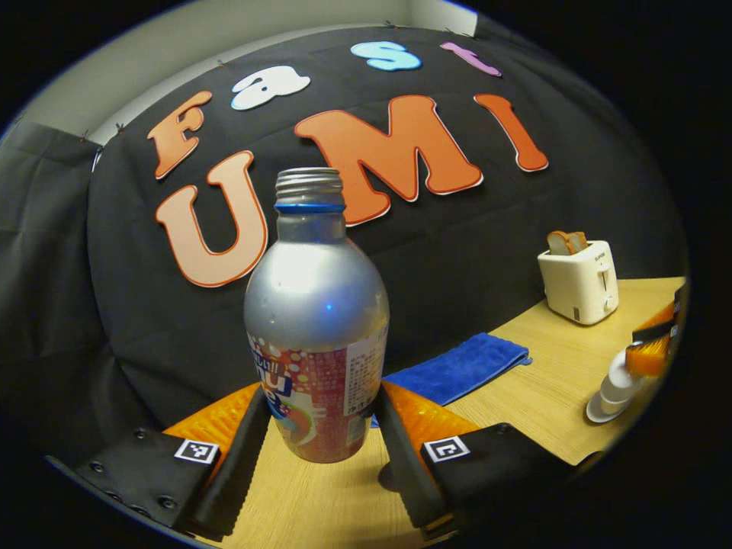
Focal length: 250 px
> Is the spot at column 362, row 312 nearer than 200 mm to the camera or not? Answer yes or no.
Yes
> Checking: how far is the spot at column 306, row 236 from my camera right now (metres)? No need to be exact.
0.09 m
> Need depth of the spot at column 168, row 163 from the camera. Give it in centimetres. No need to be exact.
49 cm
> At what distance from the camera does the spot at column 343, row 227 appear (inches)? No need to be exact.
4 in
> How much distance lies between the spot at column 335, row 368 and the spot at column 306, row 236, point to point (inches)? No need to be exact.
2 in
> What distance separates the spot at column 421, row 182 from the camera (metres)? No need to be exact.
0.54 m
